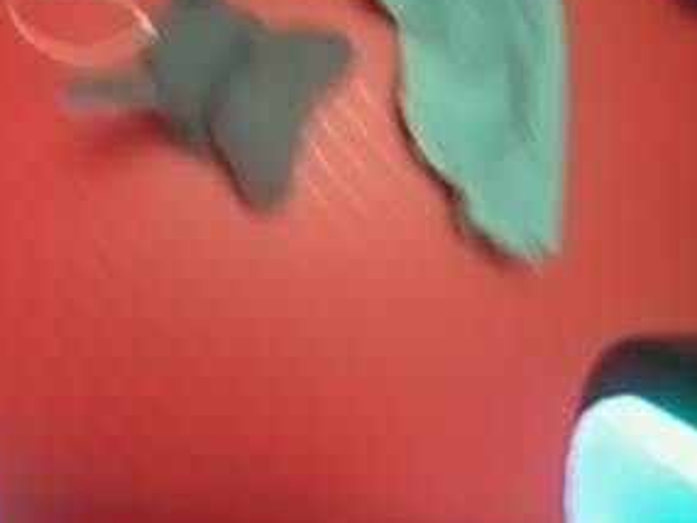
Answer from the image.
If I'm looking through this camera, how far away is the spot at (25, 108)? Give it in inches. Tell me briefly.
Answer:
The estimated depth of the spot at (25, 108) from the camera is 9.3in.
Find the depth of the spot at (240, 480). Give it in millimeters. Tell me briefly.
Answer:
From the lens, the spot at (240, 480) is about 244mm away.
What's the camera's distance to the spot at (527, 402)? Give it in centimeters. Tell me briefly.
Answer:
The spot at (527, 402) appears at a camera distance of 25.7cm.
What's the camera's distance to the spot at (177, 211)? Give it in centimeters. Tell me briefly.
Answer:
In camera coordinates, the spot at (177, 211) has a depth of 24.3cm.
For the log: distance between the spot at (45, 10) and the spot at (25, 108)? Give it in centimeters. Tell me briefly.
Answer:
The actual distance between the spot at (45, 10) and the spot at (25, 108) is close to 3.2cm.
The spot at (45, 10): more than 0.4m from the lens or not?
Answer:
No.
